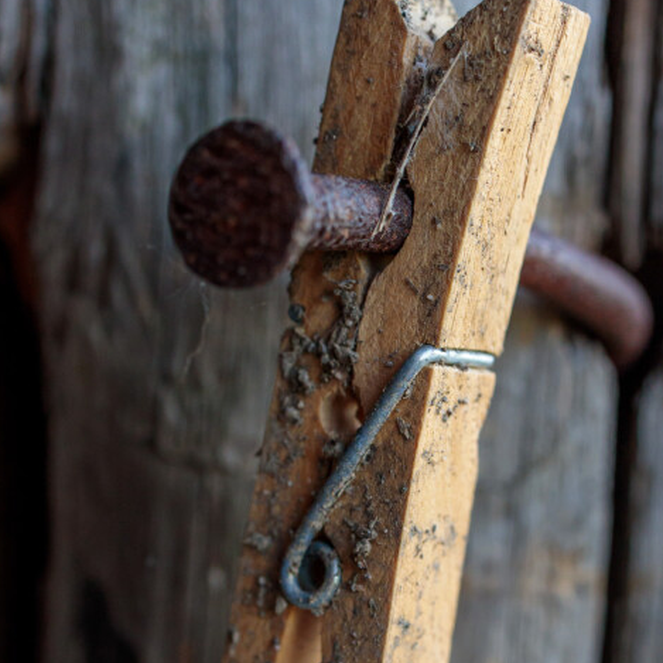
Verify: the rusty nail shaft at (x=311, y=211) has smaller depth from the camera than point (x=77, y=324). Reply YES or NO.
YES
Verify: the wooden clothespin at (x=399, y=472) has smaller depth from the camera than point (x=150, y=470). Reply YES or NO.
YES
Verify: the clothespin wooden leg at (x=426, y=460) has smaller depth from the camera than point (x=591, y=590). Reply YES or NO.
YES
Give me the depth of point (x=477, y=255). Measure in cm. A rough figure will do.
approx. 11 cm
